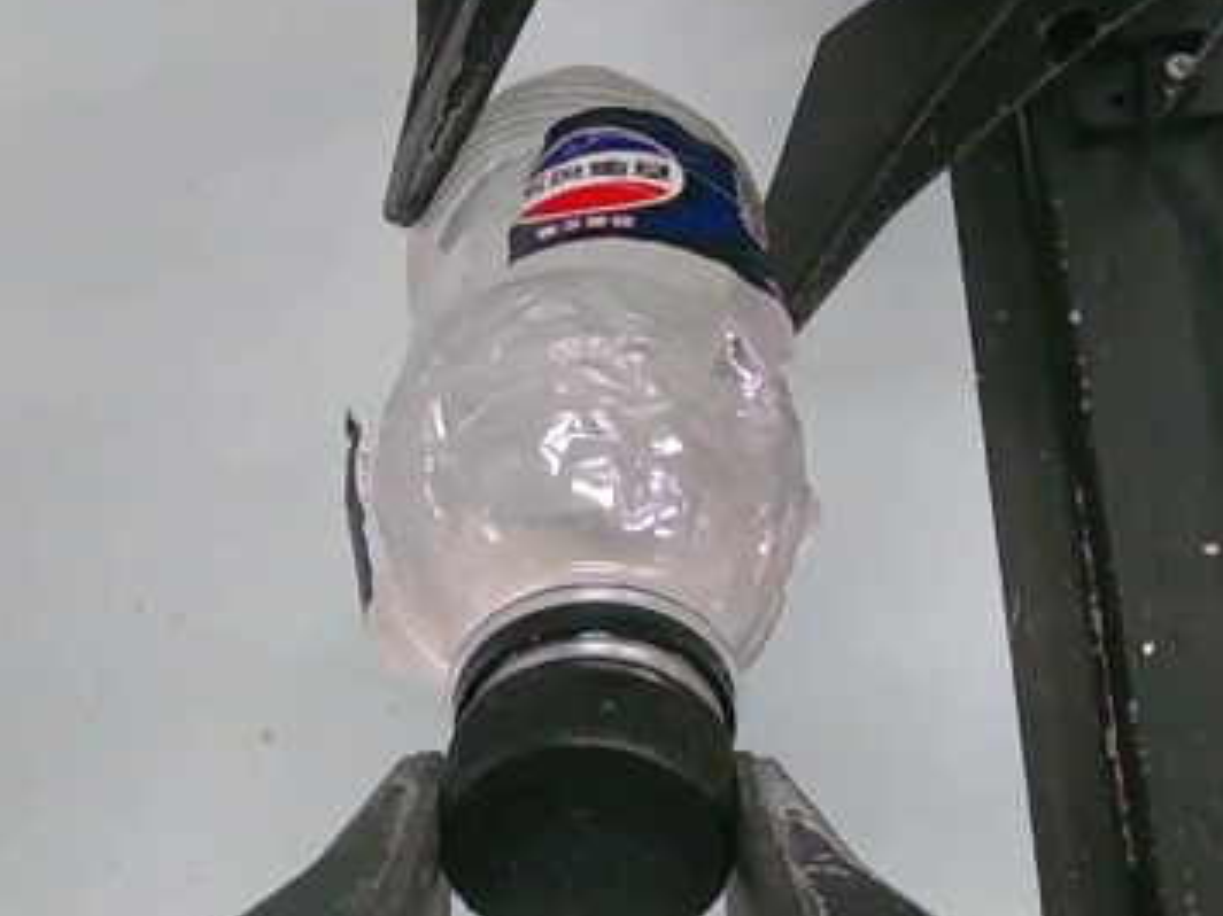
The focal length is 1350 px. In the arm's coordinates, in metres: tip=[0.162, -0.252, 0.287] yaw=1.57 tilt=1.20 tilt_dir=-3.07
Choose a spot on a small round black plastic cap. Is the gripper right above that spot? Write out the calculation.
Small round black plastic cap: at (587, 810)
Going straight down, the gripper lands at: (594, 783)
Gap right in the image ≈ 0.003 m
Gap up in the image ≈ -0.006 m
Image right, in the arm's axes = (cos(yaw), sin(yaw)) = (cos(1.57), sin(1.57)) = (0.001, 1.000)
Image up, in the arm's axes = (-sin(yaw), cos(yaw)) = (-1.000, 0.001)
Move = gap right × image right + gap up × image up = 0.003 × (0.001, 1.000) + (-0.006) × (-1.000, 0.001) = (0.006, 0.003) m
New position = tip + move = (0.162, -0.252) + (0.006, 0.003) = (0.168, -0.249) m
Length of the move = √(0.006² + 0.003²) = 0.007 m
Lined up (within 0.02 m)? 0.007 < 0.02, so yes
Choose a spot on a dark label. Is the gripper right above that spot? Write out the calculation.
Dark label: at (618, 173)
Going straight down, the gripper lands at: (594, 783)
Gap right in the image ≈ 0.001 m
Gap up in the image ≈ 0.088 m
Image right, in the arm's axes = (cos(yaw), sin(yaw)) = (cos(1.57), sin(1.57)) = (0.001, 1.000)
Image up, in the arm's axes = (-sin(yaw), cos(yaw)) = (-1.000, 0.001)
Move = gap right × image right + gap up × image up = 0.001 × (0.001, 1.000) + 0.088 × (-1.000, 0.001) = (-0.088, 0.001) m
New position = tip + move = (0.162, -0.252) + (-0.088, 0.001) = (0.074, -0.251) m
Length of the move = √((-0.088)² + 0.001²) = 0.088 m
Lined up (within 0.02 m)? 0.088 ≥ 0.02, so no
